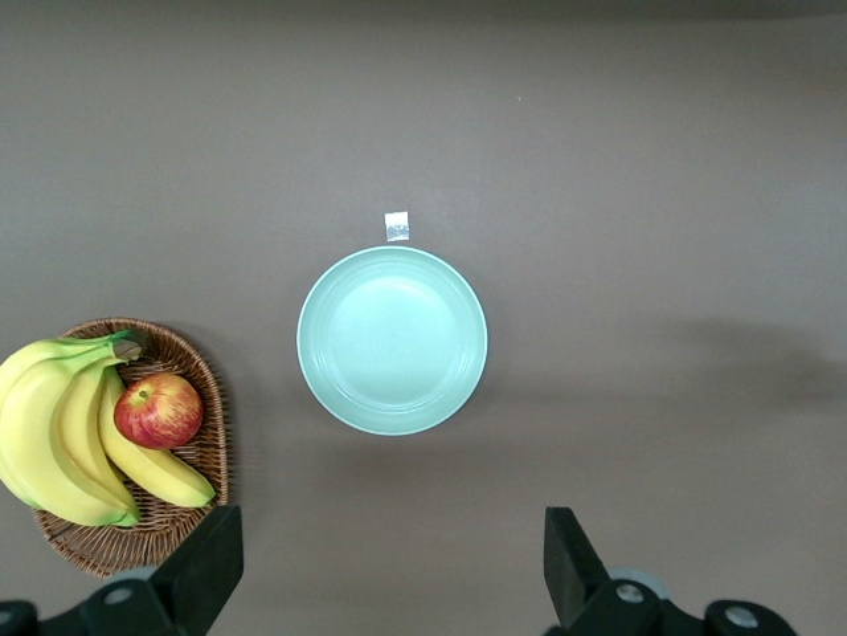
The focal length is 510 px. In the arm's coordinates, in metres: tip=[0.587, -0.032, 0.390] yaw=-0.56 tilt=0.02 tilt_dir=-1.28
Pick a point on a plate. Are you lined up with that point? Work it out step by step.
Plate: at (391, 341)
Where the gripper would land: (413, 345)
Gap right in the image ≈ -0.023 m
Gap up in the image ≈ 0.005 m
Image right, in the arm's axes = (cos(yaw), sin(yaw)) = (cos(-0.56), sin(-0.56)) = (0.847, -0.531)
Image up, in the arm's axes = (-sin(yaw), cos(yaw)) = (0.531, 0.847)
Move = gap right · image right + gap up · image up = -0.023 · (0.847, -0.531) + 0.005 · (0.531, 0.847) = (-0.017, 0.016) m
New position = tip + move = (0.587, -0.032) + (-0.017, 0.016) = (0.570, -0.016) m
Length of the move = √((-0.017)² + 0.016²) = 0.023 m
Lined up (within 0.02 m)? 0.023 ≥ 0.02, so no
